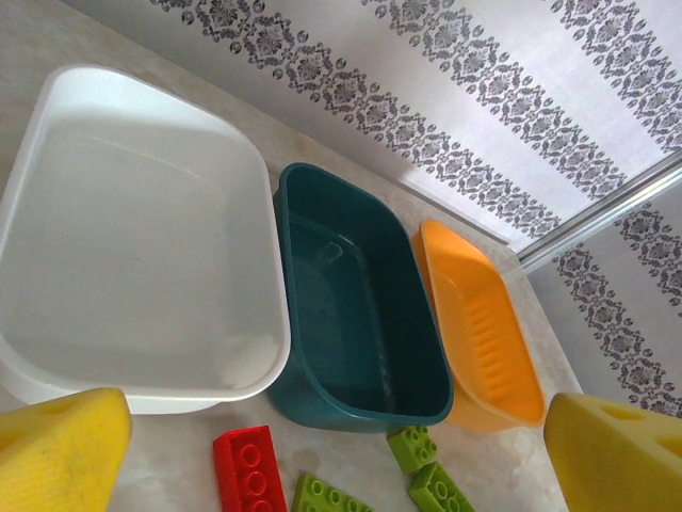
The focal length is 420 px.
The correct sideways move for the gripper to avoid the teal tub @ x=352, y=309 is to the left.
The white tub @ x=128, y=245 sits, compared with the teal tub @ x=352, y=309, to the left in the photo.
